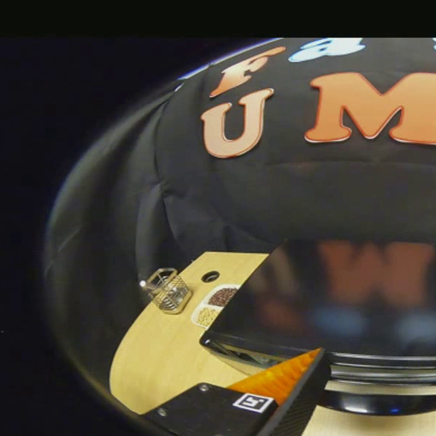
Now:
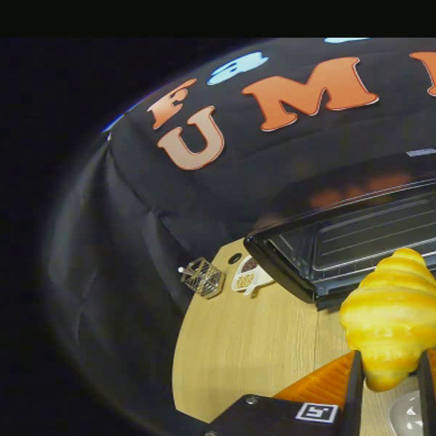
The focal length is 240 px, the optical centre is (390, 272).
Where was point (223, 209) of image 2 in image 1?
[224, 213]
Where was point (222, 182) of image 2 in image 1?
[234, 183]
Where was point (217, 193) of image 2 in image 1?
[224, 193]
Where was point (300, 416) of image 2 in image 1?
on the gripper
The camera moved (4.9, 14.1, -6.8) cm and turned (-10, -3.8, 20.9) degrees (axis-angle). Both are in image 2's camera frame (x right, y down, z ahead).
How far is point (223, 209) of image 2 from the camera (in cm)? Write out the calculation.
In image 1: (224, 213)
Lens distortion: too large to triangulate
Estimated depth ≈ 72.6 cm
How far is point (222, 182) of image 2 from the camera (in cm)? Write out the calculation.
In image 1: (234, 183)
Lens distortion: too large to triangulate
Estimated depth ≈ 63.6 cm
